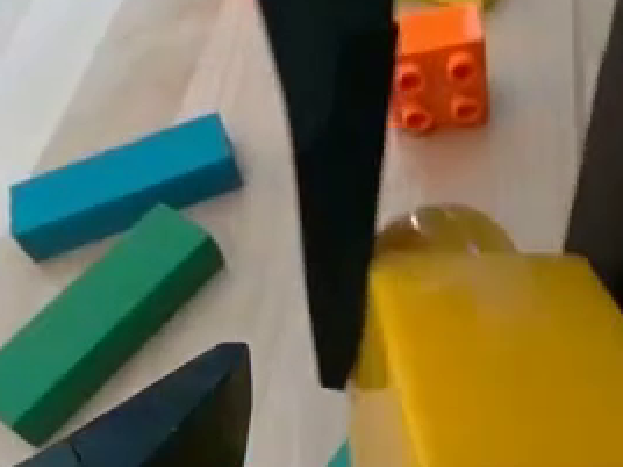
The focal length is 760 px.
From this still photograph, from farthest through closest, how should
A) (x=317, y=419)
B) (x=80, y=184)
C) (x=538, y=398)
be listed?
1. (x=80, y=184)
2. (x=317, y=419)
3. (x=538, y=398)

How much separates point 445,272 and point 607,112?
1.49 inches

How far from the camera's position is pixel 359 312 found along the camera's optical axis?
0.097 meters

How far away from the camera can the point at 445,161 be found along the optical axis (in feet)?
0.774

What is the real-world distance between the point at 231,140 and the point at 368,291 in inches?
6.93

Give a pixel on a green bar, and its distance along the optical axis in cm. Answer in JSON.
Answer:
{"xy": [98, 317], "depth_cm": 21.2}

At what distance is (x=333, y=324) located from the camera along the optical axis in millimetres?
99

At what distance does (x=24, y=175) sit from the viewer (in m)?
0.277

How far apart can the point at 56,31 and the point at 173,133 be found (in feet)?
0.376

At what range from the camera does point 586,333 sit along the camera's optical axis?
8.4 centimetres

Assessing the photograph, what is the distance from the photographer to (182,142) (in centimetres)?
24.8

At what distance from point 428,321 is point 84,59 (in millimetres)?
264

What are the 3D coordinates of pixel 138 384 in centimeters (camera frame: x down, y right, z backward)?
(4.2, -4.7, -21.1)

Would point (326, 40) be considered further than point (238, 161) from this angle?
No

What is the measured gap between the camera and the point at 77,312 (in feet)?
0.703

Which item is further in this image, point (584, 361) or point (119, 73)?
point (119, 73)

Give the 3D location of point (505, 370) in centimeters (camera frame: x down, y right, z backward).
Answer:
(1.5, 2.1, -7.9)

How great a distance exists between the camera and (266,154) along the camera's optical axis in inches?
10.10
